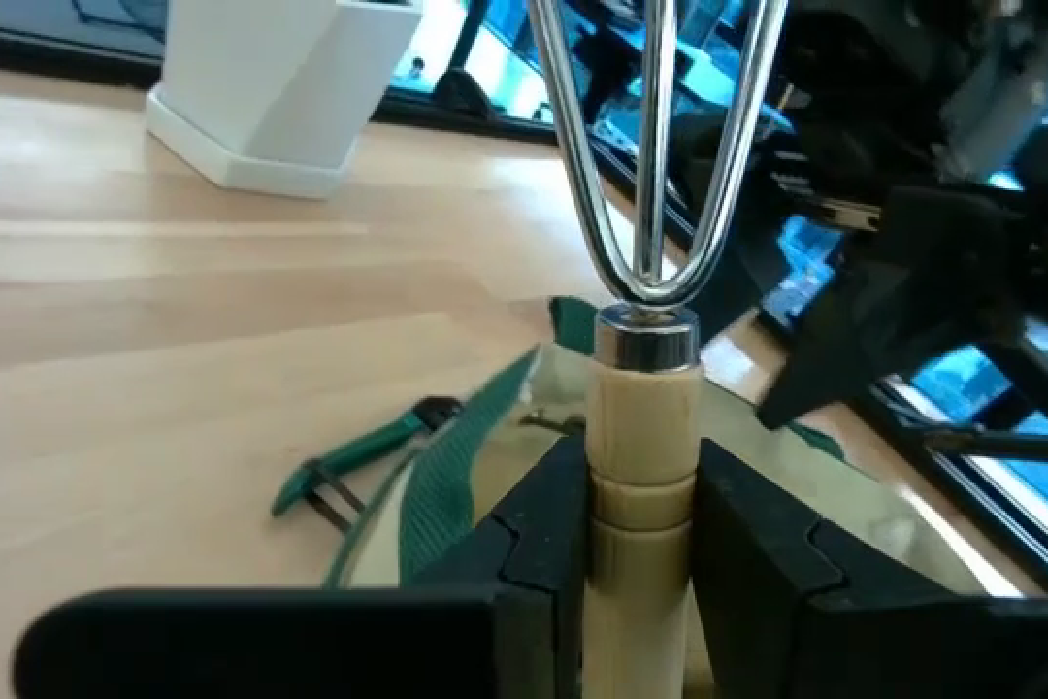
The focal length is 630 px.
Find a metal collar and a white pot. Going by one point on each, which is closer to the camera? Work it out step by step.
Metal collar: pixel (643, 340), depth ≈ 8.6 cm
White pot: pixel (268, 88), depth ≈ 36.0 cm
Compare the depths: 8.6 < 36.0
Closer to the camera: metal collar
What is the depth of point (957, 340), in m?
0.181
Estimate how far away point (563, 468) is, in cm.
9.0
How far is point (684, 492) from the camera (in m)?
0.089
